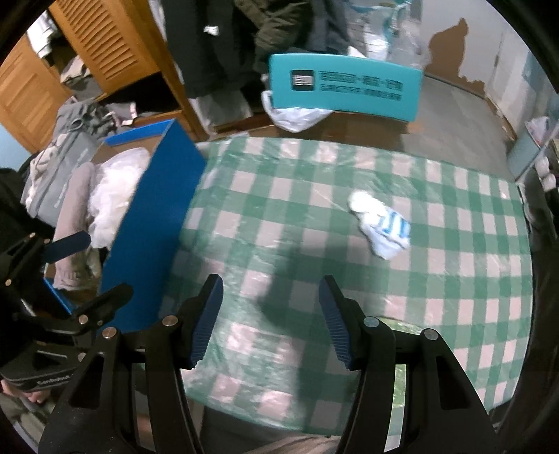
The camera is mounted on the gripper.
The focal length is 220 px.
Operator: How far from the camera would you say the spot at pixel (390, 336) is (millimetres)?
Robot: Around 63 mm.
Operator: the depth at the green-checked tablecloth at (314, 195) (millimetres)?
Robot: Around 295 mm.
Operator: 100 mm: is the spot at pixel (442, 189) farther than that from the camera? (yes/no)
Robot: Yes.
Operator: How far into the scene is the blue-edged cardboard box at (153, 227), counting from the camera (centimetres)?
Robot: Around 25.0 cm.
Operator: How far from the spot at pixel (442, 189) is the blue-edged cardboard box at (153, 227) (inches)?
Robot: Around 16.6 in.
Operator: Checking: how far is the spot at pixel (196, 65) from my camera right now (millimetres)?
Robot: Around 437 mm.
